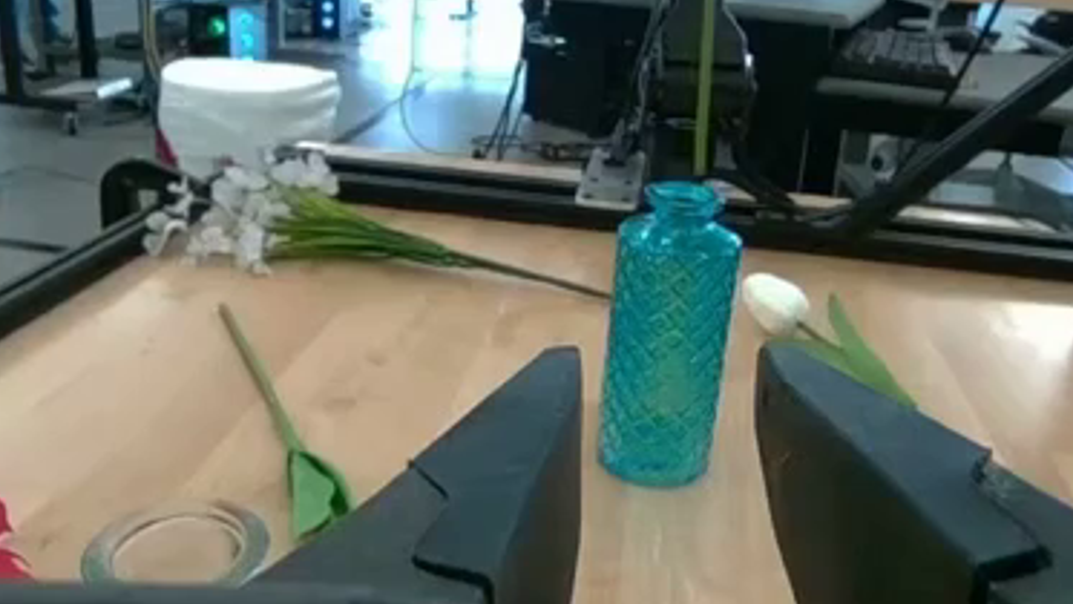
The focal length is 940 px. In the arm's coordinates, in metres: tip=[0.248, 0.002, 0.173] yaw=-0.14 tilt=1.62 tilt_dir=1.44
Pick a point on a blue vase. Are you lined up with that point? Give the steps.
Blue vase: at (680, 251)
Spot straight below the gripper: below the picture
Gap right in the picture ~ 0.035 m
Gap up in the picture ~ 0.275 m
Picture right, in the arm's axes = (cos(yaw), sin(yaw)) = (cos(-0.14), sin(-0.14)) = (0.990, -0.140)
Picture up, in the arm's axes = (-sin(yaw), cos(yaw)) = (0.140, 0.990)
Move = gap right * picture right + gap up * picture up = 0.035 * (0.990, -0.140) + 0.275 * (0.140, 0.990) = (0.073, 0.267) m
Goal = tip + move = (0.248, 0.002) + (0.073, 0.267) = (0.321, 0.269) m
Distance to move = sqrt(0.073**2 + 0.267**2) = 0.277 m
Lined up (within 0.02 m)? 0.277 >= 0.02, so no
